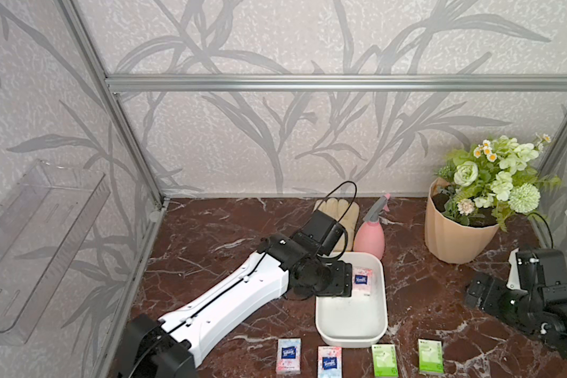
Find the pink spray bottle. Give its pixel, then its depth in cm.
(369, 234), 98.9 cm
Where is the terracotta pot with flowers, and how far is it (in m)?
(480, 188), 0.875 m
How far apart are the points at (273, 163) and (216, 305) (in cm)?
74.2
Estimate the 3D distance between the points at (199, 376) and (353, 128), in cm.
73.8
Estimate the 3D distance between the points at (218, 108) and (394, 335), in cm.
73.6
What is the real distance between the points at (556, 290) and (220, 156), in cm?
92.8
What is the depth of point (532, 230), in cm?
115.4
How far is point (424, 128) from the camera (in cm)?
109.0
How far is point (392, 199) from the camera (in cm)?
122.3
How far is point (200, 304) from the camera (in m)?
0.496
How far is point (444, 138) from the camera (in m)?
1.120
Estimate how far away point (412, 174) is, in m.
1.219
